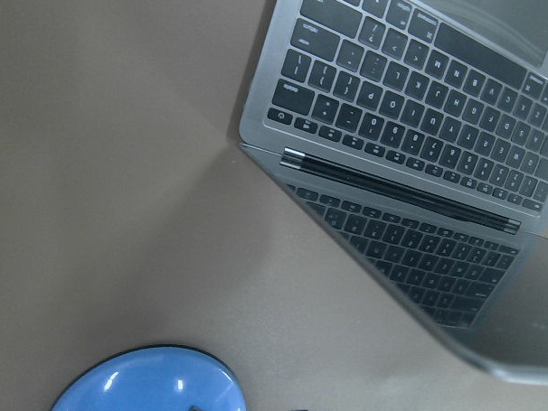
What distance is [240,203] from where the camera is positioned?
0.929ft

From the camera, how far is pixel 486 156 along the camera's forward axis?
13.23 inches

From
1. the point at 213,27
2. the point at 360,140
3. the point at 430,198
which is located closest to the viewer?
the point at 213,27

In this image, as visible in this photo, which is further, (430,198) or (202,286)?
(430,198)

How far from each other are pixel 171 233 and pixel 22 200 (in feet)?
0.28

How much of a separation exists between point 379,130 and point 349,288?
0.13m

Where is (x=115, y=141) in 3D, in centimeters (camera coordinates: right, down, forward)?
(-9.2, -3.7, 24.7)

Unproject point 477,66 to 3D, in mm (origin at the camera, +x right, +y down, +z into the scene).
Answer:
(151, -103, 310)

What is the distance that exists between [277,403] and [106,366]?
141 millimetres

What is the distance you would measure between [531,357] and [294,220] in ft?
0.55

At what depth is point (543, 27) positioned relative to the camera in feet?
1.06

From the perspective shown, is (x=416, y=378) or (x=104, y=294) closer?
(x=104, y=294)

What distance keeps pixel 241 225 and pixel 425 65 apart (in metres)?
0.17

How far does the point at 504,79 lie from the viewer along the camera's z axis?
32.1 centimetres

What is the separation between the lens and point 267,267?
30.3 cm

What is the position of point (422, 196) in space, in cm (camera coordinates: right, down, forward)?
(11.5, -0.7, 32.4)

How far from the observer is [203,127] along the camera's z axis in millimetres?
261

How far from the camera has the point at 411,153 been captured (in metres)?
0.31

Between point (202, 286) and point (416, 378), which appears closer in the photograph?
point (202, 286)

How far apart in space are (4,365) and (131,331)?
0.08 m

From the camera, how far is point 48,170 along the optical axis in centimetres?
23.9

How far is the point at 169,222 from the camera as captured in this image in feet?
0.89

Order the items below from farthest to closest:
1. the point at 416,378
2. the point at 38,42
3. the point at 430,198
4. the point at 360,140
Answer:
1. the point at 416,378
2. the point at 430,198
3. the point at 360,140
4. the point at 38,42
